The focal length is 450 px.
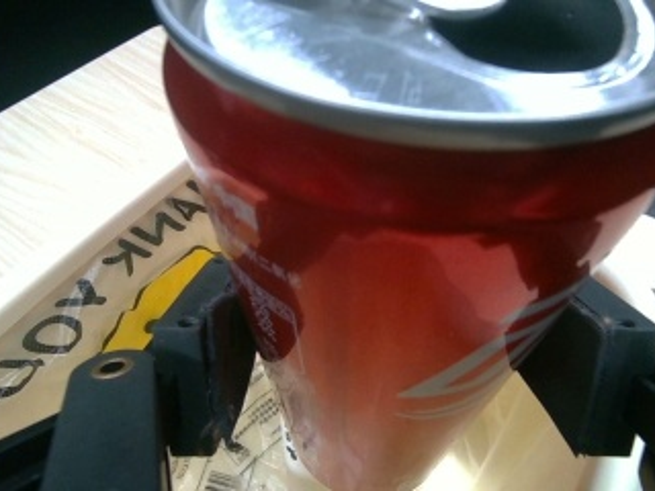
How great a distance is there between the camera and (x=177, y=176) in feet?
0.510

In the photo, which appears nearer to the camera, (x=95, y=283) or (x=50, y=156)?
(x=95, y=283)

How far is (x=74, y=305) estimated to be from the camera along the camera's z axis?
14.4 cm

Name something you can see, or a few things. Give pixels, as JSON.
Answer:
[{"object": "red can", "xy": [420, 297]}]

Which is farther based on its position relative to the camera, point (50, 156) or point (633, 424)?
point (50, 156)

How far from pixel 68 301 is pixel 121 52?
41.2 cm

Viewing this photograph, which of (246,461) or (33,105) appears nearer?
(246,461)

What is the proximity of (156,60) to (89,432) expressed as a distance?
47.5cm

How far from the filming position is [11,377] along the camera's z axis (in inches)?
5.31

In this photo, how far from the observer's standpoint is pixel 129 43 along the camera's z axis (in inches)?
18.70

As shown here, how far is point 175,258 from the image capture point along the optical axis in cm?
17.5

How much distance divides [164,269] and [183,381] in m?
0.110

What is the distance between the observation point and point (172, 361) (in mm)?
70

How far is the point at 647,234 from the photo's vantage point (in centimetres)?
30.3

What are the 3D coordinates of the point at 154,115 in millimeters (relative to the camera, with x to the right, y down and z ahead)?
(-155, -117, 404)

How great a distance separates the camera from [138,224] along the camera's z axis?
0.499 ft

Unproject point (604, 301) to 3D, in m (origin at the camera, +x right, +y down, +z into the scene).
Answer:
(0.048, 0.010, 0.075)

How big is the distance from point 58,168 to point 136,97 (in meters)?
0.100
